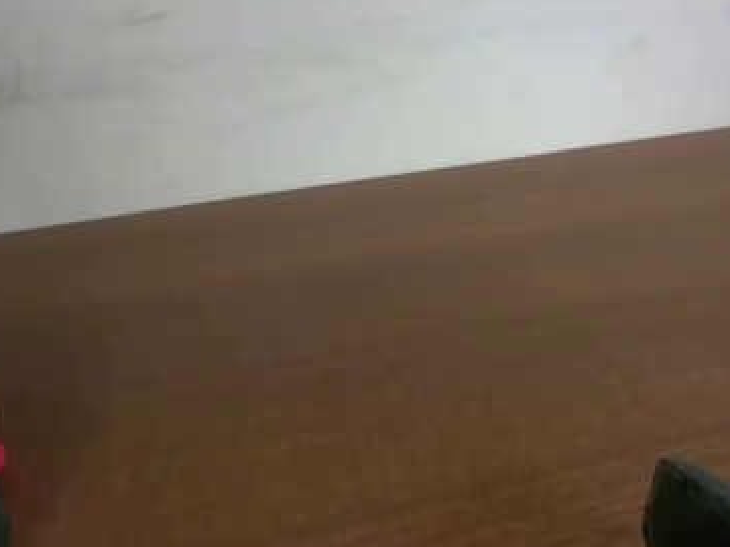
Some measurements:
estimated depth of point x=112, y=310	18.4in.
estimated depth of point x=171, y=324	17.6in.
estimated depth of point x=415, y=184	24.6in.
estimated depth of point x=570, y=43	24.4in.
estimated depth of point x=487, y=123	25.2in.
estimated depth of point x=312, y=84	23.1in.
